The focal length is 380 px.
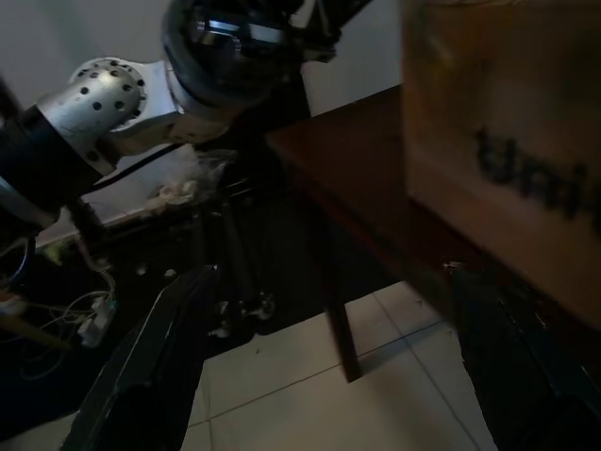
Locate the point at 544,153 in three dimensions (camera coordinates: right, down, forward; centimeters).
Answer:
(12.7, -3.8, 19.8)

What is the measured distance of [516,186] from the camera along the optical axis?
0.739ft

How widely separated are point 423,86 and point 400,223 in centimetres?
11.7

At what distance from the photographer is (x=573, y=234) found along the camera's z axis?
0.658 feet

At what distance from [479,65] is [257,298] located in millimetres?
1088

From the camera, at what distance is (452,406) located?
922mm

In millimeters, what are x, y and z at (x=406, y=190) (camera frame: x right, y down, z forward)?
(103, -35, 374)

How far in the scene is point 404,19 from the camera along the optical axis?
0.881 feet

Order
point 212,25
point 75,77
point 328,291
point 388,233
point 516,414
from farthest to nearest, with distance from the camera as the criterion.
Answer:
point 328,291
point 388,233
point 75,77
point 212,25
point 516,414

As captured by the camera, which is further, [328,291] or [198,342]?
[328,291]

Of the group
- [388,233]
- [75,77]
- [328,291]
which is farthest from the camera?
[328,291]

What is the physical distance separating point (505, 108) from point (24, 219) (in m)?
0.307

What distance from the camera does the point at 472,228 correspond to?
0.929ft

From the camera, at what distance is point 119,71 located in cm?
23.2

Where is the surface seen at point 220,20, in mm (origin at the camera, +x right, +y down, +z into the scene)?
(-37, -94, 174)

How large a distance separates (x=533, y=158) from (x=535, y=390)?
0.569ft

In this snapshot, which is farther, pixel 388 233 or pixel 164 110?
pixel 388 233

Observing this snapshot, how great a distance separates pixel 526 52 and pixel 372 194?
0.210 m

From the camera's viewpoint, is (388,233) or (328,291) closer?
(388,233)

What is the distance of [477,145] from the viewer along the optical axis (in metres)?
0.244

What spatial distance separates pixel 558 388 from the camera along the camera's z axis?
0.064 m

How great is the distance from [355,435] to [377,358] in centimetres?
21.8

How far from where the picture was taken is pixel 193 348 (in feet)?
0.278
